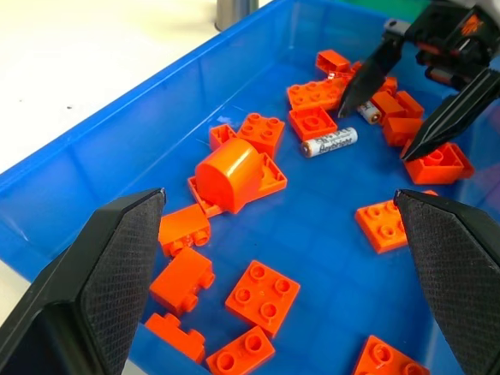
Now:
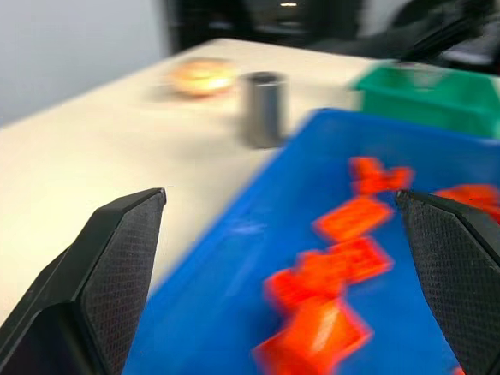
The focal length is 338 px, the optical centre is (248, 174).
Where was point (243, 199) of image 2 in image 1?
[198, 57]
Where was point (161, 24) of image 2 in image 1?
out of view
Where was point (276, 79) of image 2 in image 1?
out of view
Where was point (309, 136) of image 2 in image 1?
[278, 19]
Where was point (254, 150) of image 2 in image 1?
hidden
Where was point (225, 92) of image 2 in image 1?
out of view
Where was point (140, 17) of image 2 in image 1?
out of view
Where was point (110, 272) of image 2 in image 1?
on the gripper
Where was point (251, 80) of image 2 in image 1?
out of view
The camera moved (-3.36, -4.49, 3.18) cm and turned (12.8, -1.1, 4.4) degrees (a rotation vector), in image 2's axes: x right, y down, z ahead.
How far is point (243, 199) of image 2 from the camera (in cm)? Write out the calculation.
In image 1: (198, 57)
Lens distortion: small
Without the rotation = (198, 57) rotated by (-12.8, 1.1, -4.4) degrees = (201, 141)
Shift in y = 141 − 199 = -58 px
Pixels from centre = 141 − 174 = -33 px
Depth = (focal length × move down − pixels from centre × move ahead) / shift = (338 × (-4.49) − (-33) × 3.18) / (-58) = (-1517.62 − (-104.94)) / (-58) = -1412.68 / (-58) = 24.4 cm
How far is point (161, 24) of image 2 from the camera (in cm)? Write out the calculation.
In image 1: out of view, so can't triangulate
Estimated depth ≈ 91.6 cm
